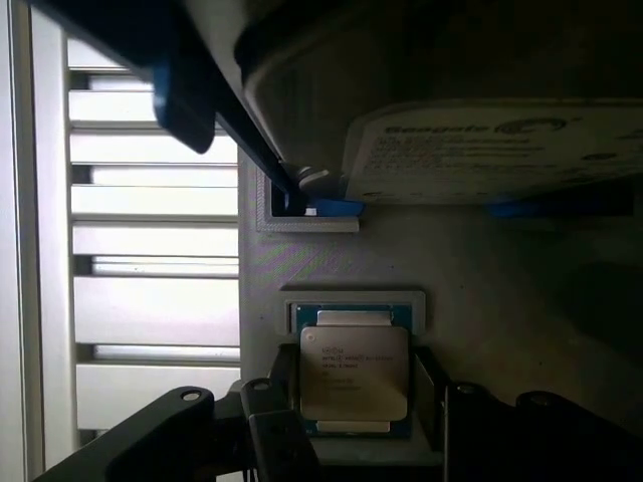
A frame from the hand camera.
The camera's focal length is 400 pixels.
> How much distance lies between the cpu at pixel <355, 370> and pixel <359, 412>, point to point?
17 millimetres
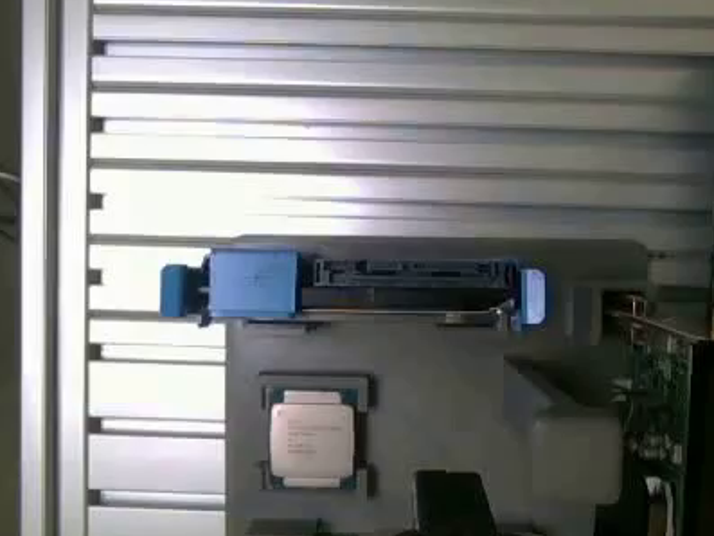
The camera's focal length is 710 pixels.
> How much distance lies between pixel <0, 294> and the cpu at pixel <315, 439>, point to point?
1049 millimetres
